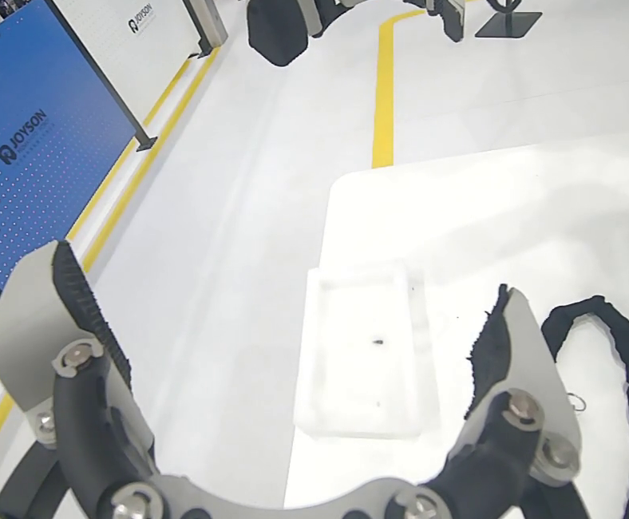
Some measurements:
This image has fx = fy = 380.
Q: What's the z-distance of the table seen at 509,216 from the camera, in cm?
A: 66.2 cm
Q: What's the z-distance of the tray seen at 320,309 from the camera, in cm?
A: 62.4 cm
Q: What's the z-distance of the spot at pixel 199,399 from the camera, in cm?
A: 130.1 cm
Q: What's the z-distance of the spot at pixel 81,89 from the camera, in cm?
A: 222.7 cm
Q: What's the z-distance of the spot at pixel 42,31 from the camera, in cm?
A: 197.1 cm
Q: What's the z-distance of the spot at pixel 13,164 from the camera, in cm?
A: 181.1 cm
